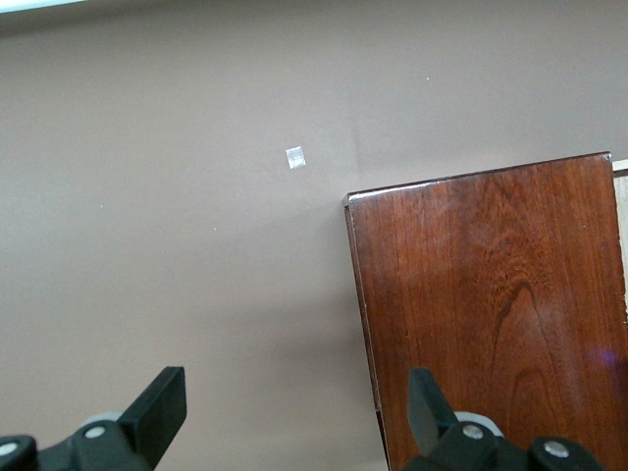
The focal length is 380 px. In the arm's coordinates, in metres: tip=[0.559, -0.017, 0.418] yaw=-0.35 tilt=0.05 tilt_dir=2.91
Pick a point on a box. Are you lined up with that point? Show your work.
Box: at (490, 314)
Going straight down, the gripper lands at: (323, 254)
Offset right in the image ≈ 0.171 m
Offset up in the image ≈ -0.034 m
Image right, in the arm's axes = (cos(yaw), sin(yaw)) = (cos(-0.35), sin(-0.35)) = (0.939, -0.343)
Image up, in the arm's axes = (-sin(yaw), cos(yaw)) = (0.343, 0.939)
Move = offset right · image right + offset up · image up = 0.171 · (0.939, -0.343) + (-0.034) · (0.343, 0.939) = (0.149, -0.091) m
Target = tip + move = (0.559, -0.017) + (0.149, -0.091) = (0.708, -0.108) m
Distance to move = √(0.149² + (-0.091)²) = 0.175 m
Lined up (within 0.02 m)? 0.175 ≥ 0.02, so no
